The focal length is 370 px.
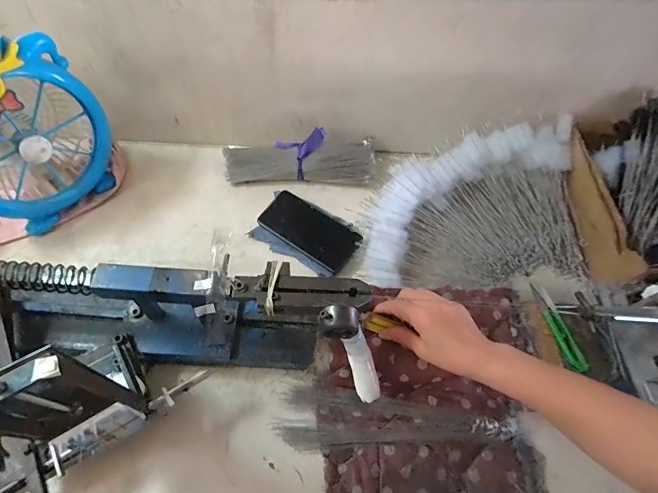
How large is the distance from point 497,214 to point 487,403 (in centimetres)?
28.6

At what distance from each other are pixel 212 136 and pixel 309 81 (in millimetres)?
210

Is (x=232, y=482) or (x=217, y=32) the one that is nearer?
(x=232, y=482)

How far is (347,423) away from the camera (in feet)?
1.520

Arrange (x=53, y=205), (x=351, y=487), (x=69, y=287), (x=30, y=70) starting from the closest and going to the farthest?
(x=69, y=287)
(x=351, y=487)
(x=30, y=70)
(x=53, y=205)

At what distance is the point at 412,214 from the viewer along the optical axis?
0.573 metres

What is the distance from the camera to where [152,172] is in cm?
65.7

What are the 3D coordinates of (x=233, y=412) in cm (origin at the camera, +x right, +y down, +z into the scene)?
(-12.2, 21.1, 46.5)

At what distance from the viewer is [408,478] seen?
436 mm

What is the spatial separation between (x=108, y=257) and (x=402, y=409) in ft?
1.583

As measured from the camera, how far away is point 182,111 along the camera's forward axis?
640 mm

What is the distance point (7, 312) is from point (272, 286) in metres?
0.350

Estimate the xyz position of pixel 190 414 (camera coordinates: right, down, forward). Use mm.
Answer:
(-177, 213, 459)

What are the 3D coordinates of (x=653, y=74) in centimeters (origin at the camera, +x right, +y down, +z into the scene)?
(49.8, -26.6, 63.0)

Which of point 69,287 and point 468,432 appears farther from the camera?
point 468,432

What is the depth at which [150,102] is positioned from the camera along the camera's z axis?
627mm

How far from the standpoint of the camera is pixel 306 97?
24.55 inches

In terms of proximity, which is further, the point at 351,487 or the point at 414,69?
the point at 414,69

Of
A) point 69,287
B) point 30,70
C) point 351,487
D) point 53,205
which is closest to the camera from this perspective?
point 69,287

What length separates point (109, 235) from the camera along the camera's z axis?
58.2cm

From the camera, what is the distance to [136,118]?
2.159 feet

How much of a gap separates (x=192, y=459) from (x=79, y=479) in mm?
133

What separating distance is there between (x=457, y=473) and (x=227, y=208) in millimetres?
494
